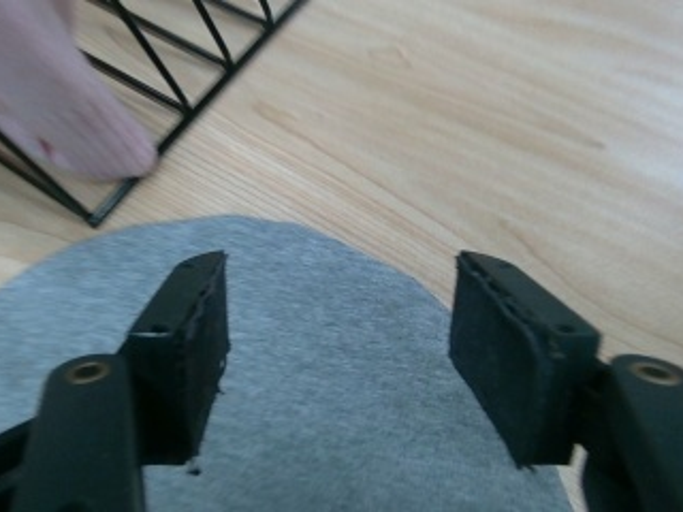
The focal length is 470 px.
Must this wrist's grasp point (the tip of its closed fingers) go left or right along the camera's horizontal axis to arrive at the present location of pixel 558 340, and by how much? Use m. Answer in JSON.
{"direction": "right", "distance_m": 0.032}

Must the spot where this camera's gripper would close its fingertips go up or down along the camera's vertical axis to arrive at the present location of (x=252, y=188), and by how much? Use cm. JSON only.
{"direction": "up", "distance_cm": 3.4}

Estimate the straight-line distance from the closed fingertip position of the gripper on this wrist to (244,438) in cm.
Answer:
7.2

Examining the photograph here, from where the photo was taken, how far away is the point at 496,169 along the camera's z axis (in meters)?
0.20

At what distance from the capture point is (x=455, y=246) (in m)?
0.19

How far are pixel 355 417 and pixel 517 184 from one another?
116 millimetres

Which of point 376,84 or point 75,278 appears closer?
point 75,278

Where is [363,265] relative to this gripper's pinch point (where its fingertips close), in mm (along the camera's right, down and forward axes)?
(9, -3, 59)

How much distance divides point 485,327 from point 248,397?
0.10 m

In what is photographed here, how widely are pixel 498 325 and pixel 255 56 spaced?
0.18 m

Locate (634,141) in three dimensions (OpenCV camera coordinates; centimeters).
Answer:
(12.6, -4.9, 21.1)

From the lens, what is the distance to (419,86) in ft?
0.71

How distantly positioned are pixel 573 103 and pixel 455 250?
0.10 metres

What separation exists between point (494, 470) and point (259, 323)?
0.09 metres

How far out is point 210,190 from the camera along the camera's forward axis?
0.617 feet

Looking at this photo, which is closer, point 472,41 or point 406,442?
point 406,442

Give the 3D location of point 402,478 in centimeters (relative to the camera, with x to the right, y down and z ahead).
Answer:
(1.9, 7.0, 14.7)

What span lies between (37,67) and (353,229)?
120mm

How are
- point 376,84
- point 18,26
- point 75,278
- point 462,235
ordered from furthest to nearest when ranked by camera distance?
point 376,84
point 462,235
point 75,278
point 18,26

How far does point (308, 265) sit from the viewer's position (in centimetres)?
17.1

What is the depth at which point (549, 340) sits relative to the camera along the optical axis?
7.1cm

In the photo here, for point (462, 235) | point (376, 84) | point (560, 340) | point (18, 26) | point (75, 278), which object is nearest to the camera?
point (560, 340)

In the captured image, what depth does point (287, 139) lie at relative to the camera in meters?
0.20

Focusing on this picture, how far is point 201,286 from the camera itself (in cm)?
8.3

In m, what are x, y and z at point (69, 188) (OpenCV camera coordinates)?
(-0.113, -0.028, 0.183)

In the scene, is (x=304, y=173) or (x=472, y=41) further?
(x=472, y=41)

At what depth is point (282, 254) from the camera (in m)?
0.17
